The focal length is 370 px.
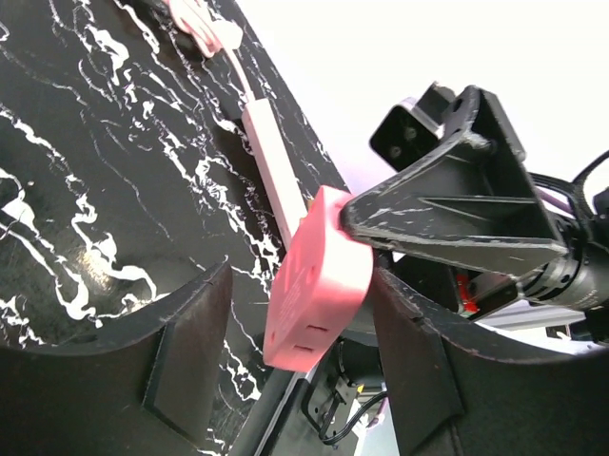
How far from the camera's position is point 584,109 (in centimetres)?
50.0

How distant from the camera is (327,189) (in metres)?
0.139

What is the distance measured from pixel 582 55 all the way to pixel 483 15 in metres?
0.133

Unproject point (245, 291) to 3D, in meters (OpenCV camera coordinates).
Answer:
(-0.063, 0.063, 0.391)

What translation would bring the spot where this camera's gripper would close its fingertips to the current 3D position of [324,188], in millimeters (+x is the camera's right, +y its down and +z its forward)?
(9, -35, -10)

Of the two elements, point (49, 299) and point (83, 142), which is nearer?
point (49, 299)

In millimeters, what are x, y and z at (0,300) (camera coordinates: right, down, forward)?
(-193, 44, 231)

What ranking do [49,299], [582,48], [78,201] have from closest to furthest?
1. [49,299]
2. [78,201]
3. [582,48]

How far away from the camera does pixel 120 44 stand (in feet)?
1.177

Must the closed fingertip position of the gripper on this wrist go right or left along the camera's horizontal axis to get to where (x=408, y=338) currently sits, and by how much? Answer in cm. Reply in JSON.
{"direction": "right", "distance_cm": 2.8}

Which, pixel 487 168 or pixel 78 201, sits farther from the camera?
pixel 78 201

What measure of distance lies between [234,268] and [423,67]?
15.87 inches

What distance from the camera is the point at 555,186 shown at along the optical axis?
22.8 cm

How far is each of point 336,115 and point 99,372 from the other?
61.5cm

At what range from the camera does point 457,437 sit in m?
0.070

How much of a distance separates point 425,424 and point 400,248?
5.9 cm

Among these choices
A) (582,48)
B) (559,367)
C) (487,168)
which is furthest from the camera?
(582,48)

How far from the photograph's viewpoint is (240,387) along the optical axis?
1.152 ft

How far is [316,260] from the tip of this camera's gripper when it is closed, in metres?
0.029

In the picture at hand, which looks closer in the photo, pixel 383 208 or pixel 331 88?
pixel 383 208

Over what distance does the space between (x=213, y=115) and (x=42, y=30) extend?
17.2cm

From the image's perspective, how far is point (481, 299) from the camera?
0.176 metres

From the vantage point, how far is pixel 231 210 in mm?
409

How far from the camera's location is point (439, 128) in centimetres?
24.4

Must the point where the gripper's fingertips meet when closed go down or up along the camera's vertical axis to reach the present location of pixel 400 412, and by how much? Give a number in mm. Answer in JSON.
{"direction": "down", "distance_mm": 32}

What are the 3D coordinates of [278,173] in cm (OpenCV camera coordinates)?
(-3.2, -6.7, 43.0)

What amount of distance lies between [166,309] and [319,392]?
36.5 centimetres
